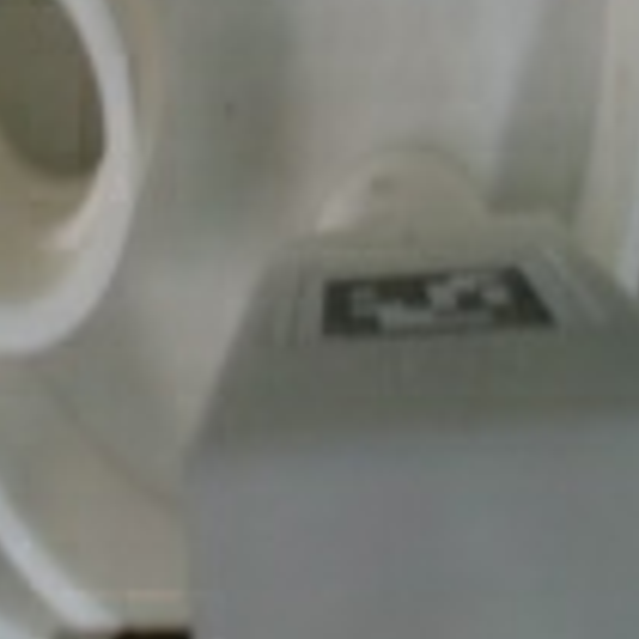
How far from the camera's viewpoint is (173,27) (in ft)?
0.45

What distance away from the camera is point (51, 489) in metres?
0.15

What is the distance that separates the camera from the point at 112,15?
0.12 meters

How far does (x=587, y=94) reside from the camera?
0.14 meters

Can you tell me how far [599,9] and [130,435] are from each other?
7.9 cm

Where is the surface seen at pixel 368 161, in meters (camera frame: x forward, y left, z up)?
(0.142, -0.007, 0.013)

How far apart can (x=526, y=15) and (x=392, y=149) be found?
22 millimetres

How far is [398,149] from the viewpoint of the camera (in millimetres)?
141

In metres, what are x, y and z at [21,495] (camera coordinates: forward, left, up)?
(0.140, 0.042, -0.014)

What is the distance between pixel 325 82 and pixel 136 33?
27mm

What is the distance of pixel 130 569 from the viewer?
5.89 inches

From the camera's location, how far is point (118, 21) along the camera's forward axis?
12.6 cm

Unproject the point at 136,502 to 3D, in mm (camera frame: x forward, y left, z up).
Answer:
(154, 28, -16)

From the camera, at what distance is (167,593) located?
0.15 metres

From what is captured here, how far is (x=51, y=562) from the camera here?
14.0 cm
